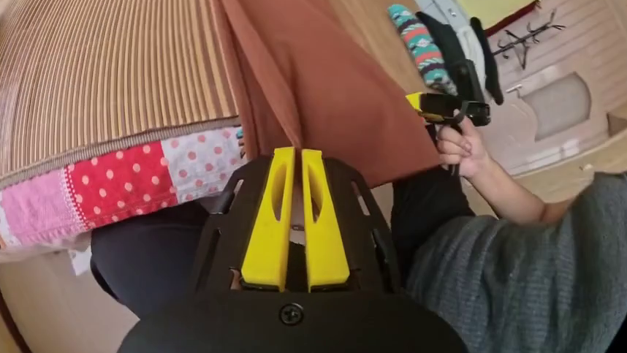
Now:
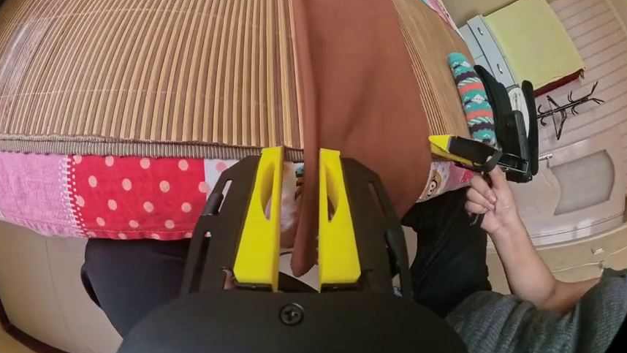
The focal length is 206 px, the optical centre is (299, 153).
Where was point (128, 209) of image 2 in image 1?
[114, 193]
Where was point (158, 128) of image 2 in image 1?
[123, 127]
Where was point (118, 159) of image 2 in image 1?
[100, 157]
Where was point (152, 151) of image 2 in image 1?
[122, 144]
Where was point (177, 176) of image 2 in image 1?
[144, 158]
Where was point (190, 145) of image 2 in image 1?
[148, 132]
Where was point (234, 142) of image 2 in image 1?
[181, 122]
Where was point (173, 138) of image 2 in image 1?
[135, 131]
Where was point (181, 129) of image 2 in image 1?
[140, 123]
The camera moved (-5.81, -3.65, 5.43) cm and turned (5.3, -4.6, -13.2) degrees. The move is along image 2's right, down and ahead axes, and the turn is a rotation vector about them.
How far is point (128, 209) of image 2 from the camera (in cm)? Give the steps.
Match in image 1: (114, 193)
Lens distortion: too large to triangulate
Depth by eye ≈ 14.7 cm
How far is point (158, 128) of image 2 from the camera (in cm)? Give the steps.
Match in image 1: (123, 127)
Lens distortion: too large to triangulate
Depth by eye ≈ 16.4 cm
